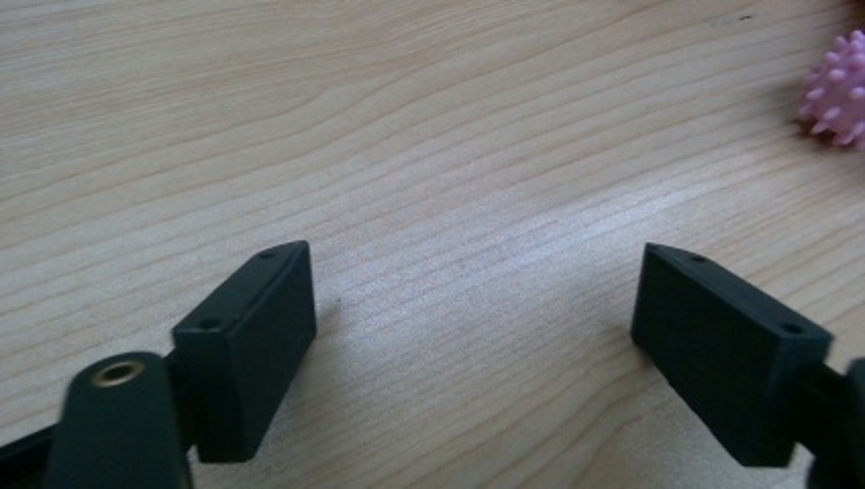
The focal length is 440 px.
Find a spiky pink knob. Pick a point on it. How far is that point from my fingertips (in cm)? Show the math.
Where the fingertips would meet: at (470, 274), depth ≈ 11.4 cm
Spiky pink knob: at (839, 92), depth ≈ 12.0 cm
Ahead = object depth - fingertip depth = 12.0 - 11.4 = 0.6 cm
Right of the fingertips ≈ 10.1 cm
Down from the fingertips ≈ -4.9 cm
Distance = √(ahead² + right² + down²) = √(0.6² + 10.1² + (-4.9)²) = 11.2 cm
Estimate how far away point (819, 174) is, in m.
0.13
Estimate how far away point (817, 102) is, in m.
0.12
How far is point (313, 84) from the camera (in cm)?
14.2
